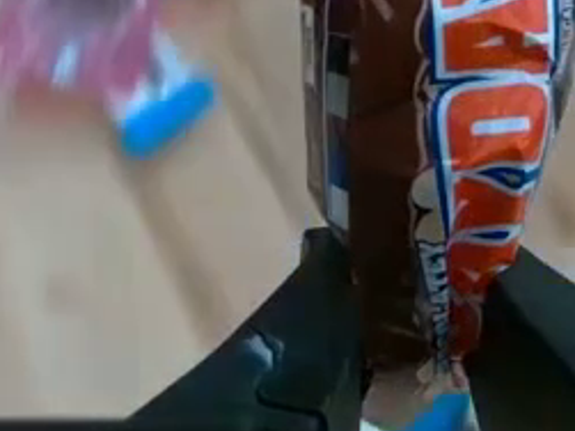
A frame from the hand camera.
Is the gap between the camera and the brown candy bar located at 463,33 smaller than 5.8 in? Yes
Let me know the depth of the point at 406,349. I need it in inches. 3.7 in
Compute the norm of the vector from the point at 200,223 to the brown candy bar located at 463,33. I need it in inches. 7.3 in
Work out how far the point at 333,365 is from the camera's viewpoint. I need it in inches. 2.7 in
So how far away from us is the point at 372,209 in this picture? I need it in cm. 8.4 cm
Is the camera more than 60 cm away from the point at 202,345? No
